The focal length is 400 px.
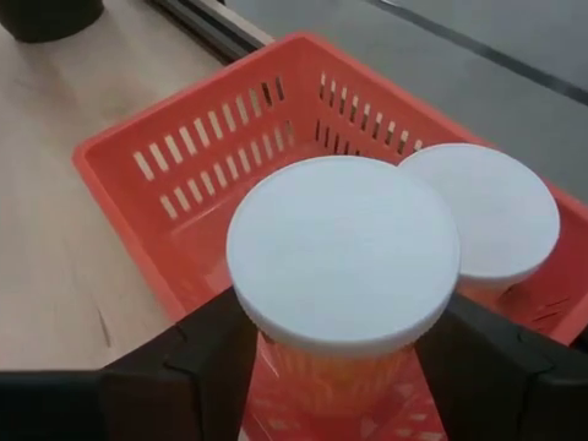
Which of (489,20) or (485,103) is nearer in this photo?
(485,103)

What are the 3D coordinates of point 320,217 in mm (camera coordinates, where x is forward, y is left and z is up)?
(76, -5, 1)

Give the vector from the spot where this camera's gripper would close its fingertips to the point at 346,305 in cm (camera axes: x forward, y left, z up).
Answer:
(-4.4, 0.3, 0.5)

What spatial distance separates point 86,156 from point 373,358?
0.424 feet

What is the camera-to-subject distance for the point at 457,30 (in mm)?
1774

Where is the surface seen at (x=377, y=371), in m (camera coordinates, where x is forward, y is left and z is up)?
(0.079, -0.017, -0.030)

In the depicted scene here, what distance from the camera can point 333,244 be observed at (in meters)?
0.072

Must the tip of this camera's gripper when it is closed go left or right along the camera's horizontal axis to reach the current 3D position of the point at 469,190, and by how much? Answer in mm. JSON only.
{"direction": "right", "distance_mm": 37}

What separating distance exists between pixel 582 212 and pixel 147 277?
0.131m

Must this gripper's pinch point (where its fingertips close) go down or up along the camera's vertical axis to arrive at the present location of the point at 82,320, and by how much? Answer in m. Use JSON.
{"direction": "down", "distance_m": 0.025}

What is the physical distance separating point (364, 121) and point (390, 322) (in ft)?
0.424

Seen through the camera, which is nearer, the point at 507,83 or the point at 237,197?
the point at 237,197

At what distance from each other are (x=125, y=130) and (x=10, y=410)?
0.136 meters

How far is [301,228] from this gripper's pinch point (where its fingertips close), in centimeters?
4.0

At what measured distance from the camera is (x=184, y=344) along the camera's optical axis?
6.6 centimetres

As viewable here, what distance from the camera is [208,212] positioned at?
7.62 inches

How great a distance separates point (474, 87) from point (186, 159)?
1622mm

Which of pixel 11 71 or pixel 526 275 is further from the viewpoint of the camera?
pixel 11 71

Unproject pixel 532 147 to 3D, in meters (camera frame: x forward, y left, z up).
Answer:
(1.316, -0.795, 0.243)

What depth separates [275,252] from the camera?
0.072 meters

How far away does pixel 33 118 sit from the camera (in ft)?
0.874

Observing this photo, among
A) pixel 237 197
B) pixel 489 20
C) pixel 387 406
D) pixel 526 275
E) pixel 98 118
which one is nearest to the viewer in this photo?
pixel 526 275

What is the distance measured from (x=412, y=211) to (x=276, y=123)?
0.130 meters

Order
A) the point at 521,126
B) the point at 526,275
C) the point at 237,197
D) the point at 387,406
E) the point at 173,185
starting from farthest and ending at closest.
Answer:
the point at 521,126, the point at 237,197, the point at 173,185, the point at 387,406, the point at 526,275

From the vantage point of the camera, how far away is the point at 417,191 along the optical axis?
3.09 inches

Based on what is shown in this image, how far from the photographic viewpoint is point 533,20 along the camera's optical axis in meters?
1.756

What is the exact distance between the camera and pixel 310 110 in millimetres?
199
